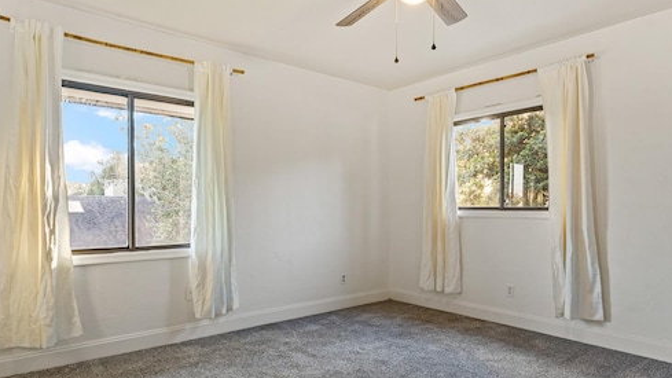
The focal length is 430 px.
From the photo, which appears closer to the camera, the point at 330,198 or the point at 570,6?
the point at 570,6

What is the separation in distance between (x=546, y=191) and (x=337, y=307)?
255cm

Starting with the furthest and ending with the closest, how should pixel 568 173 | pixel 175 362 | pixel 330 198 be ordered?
pixel 330 198
pixel 568 173
pixel 175 362

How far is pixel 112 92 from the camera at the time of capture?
353 centimetres

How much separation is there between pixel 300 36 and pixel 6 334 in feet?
10.8

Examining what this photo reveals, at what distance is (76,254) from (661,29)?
4.97 meters

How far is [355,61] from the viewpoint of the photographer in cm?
459

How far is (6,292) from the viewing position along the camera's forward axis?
281cm

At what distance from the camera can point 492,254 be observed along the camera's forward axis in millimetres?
4581

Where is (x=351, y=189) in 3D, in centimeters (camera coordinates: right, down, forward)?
(18, 1, 528)

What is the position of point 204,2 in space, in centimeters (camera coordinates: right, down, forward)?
(-100, -140, 325)

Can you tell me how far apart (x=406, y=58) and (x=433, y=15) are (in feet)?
3.17

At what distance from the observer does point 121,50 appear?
3554 mm

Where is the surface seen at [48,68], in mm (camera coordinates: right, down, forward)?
(-2102, -881, 3070)

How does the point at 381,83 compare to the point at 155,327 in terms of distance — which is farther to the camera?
the point at 381,83

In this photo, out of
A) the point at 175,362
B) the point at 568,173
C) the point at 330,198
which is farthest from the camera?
the point at 330,198

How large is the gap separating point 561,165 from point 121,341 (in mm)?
4114

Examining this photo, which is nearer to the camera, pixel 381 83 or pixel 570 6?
pixel 570 6

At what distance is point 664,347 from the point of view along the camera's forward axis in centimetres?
341

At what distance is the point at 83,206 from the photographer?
133 inches

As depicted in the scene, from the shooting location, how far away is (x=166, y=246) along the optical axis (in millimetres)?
3788

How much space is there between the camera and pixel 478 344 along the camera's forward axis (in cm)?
375

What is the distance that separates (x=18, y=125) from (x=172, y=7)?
4.65 feet
